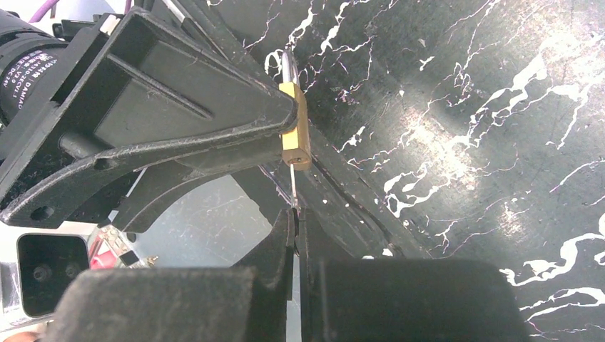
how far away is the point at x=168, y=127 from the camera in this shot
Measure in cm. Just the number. 13.1
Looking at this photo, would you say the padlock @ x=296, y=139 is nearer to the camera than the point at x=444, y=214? Yes
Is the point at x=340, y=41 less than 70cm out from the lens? Yes
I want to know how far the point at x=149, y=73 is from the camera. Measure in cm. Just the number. 13.6
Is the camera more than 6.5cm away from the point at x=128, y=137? Yes
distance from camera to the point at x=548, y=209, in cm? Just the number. 27.5
